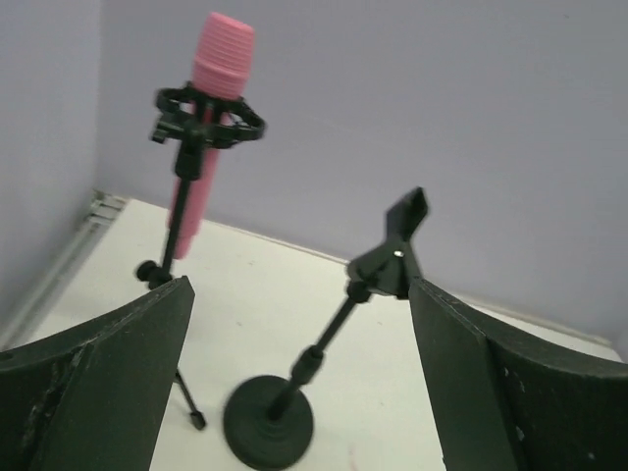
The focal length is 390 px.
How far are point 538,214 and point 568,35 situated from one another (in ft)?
0.98

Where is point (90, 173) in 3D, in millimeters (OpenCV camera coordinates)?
(-361, -107, 609)

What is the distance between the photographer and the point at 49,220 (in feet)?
1.66

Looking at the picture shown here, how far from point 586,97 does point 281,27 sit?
464 millimetres

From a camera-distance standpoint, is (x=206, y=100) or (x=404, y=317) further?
(x=404, y=317)

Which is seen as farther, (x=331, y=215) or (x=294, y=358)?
(x=331, y=215)

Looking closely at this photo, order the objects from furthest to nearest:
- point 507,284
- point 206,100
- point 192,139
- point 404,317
1. point 507,284
2. point 404,317
3. point 206,100
4. point 192,139

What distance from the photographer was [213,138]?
0.966 ft

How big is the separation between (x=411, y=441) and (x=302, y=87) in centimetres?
51.4

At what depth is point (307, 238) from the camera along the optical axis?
0.73 m

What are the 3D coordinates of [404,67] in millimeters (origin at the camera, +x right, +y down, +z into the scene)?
(125, -246, 543)

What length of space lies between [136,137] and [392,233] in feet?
1.63

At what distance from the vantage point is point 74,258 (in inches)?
20.98

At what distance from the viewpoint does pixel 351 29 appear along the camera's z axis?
1.683 ft

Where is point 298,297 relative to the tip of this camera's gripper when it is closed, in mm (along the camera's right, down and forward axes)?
(-23, 75, 478)

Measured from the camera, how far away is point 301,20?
0.51m

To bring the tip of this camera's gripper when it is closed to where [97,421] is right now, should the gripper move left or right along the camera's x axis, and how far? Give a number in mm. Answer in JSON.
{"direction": "left", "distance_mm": 43}

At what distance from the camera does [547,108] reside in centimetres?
58.2

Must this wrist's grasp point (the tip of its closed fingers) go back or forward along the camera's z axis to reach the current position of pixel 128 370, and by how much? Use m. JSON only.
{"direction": "back", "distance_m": 0.049}

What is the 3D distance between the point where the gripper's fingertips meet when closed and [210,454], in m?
0.34

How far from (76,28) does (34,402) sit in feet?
1.69

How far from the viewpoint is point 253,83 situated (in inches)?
21.82

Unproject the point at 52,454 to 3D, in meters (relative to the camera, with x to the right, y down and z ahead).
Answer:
(-0.050, 0.041, 0.073)

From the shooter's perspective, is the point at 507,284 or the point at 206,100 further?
the point at 507,284

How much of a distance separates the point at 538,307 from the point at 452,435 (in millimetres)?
884

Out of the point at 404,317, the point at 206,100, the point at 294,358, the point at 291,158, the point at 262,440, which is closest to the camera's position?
the point at 206,100

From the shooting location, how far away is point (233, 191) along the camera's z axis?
66.3cm
